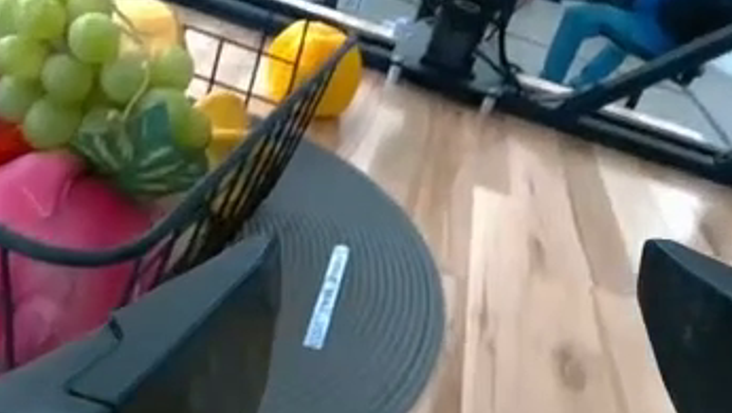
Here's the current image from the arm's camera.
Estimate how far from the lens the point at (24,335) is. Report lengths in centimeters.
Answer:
Roughly 23.9cm from the viewpoint.
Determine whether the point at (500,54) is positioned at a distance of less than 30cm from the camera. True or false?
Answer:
False.
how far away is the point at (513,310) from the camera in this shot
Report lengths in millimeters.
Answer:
Roughly 438mm from the viewpoint.
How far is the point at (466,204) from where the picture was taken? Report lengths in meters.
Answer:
Maybe 0.543m.
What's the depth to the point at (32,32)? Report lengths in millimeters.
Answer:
It's roughly 258mm from the lens.
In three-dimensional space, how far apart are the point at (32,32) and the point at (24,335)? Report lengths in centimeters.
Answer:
approx 10.9cm
